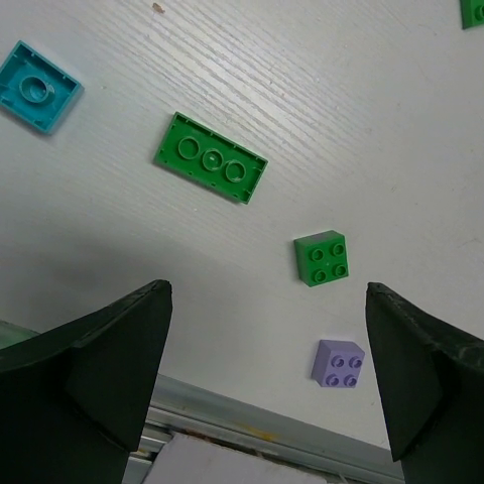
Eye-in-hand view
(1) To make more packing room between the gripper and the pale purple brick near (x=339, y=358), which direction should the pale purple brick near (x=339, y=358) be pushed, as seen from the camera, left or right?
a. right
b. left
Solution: a. right
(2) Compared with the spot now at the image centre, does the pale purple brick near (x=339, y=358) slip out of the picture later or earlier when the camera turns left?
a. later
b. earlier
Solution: b. earlier
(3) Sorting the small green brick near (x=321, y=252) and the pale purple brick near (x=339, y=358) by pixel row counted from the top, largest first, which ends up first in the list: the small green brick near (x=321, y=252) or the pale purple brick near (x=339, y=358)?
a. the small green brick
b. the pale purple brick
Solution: b. the pale purple brick
